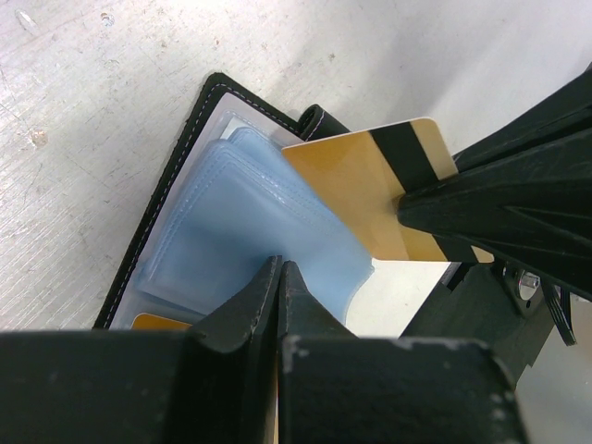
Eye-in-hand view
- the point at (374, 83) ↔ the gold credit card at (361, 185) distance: 7 centimetres.
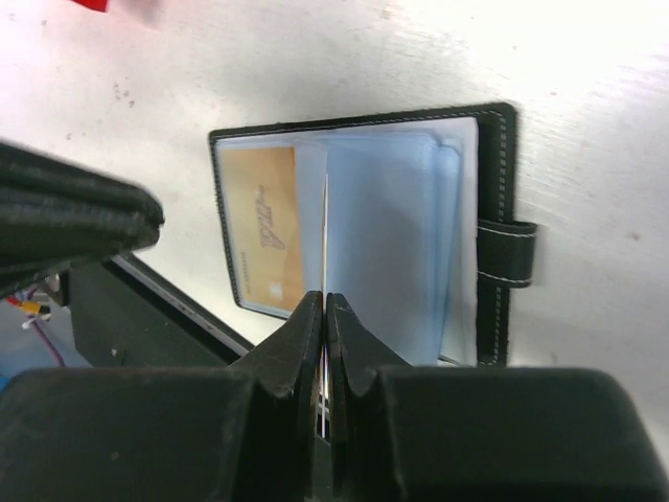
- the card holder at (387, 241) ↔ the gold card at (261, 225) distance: 8 centimetres.
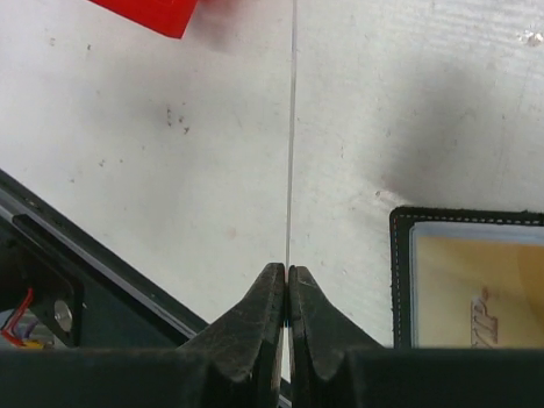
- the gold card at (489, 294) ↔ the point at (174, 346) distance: 23 centimetres.
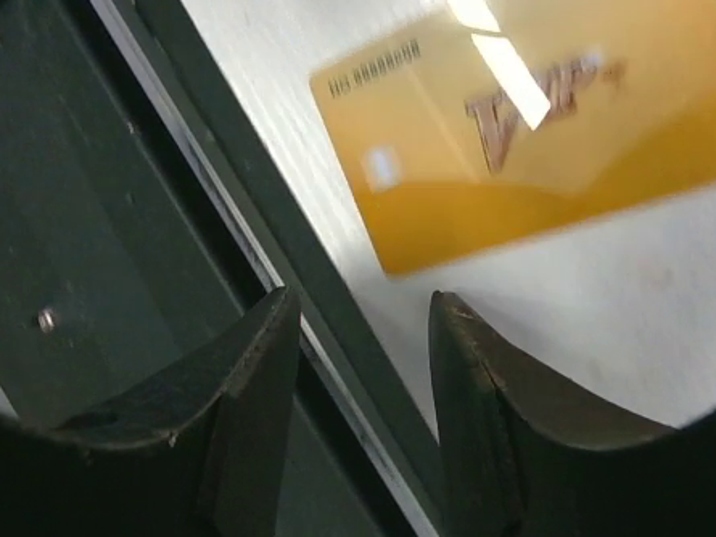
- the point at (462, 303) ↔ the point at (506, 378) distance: 4 centimetres.
